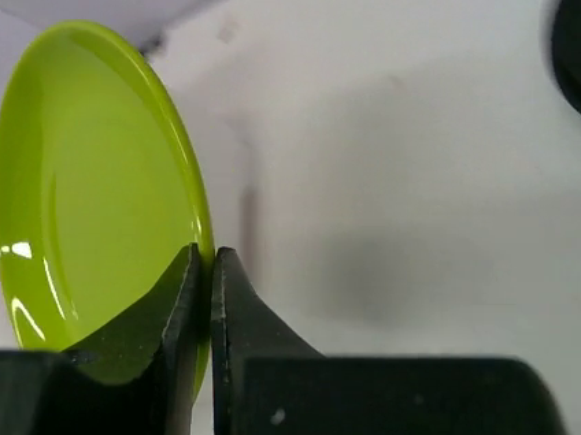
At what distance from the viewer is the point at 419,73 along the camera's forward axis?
35.5cm

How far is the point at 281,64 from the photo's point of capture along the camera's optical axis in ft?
1.537

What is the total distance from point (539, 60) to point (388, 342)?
0.175 m

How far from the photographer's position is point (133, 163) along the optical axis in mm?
180

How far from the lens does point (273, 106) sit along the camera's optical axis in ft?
1.508

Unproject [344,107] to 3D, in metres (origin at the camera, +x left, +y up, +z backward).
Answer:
(-0.039, 0.081, -0.397)

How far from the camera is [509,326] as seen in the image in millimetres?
273

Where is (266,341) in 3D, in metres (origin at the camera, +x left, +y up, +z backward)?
(0.004, -0.019, -0.084)

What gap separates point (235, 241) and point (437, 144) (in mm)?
169

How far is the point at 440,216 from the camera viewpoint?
316 mm

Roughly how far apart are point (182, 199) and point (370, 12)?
0.979ft

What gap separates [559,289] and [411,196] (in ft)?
0.327

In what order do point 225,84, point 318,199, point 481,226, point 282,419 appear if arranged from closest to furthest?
point 282,419 < point 481,226 < point 318,199 < point 225,84

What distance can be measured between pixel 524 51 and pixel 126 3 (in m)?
0.509

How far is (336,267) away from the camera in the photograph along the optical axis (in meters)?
0.361

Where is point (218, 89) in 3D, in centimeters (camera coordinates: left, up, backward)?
(7.3, 13.0, -53.7)

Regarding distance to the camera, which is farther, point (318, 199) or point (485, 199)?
point (318, 199)

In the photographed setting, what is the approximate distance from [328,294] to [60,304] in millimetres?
186

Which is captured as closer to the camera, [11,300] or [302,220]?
[11,300]

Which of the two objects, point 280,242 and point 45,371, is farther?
point 280,242

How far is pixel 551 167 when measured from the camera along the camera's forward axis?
0.916ft

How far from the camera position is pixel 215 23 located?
0.580 meters

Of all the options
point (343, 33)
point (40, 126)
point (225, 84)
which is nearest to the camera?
point (40, 126)
